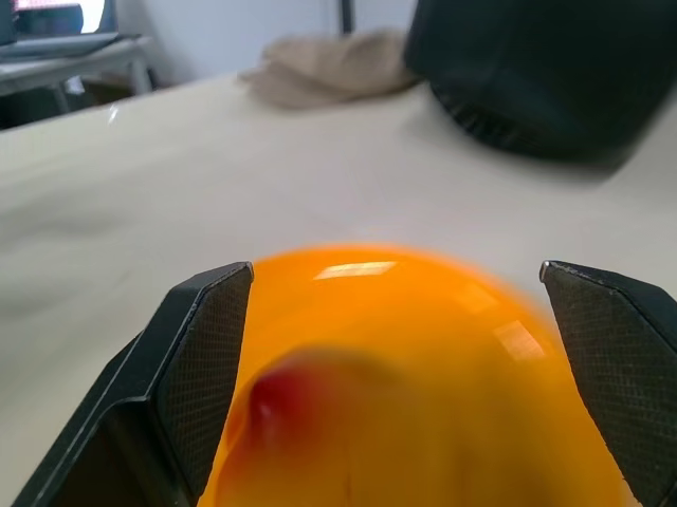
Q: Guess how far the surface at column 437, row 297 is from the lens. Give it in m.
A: 0.217 meters
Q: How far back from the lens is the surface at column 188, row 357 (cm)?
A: 6.6 centimeters
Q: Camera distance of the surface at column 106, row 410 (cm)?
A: 5.6 centimeters
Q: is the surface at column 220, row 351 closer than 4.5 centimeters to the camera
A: No
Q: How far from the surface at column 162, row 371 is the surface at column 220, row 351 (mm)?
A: 20 millimeters
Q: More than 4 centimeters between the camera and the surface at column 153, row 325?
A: Yes
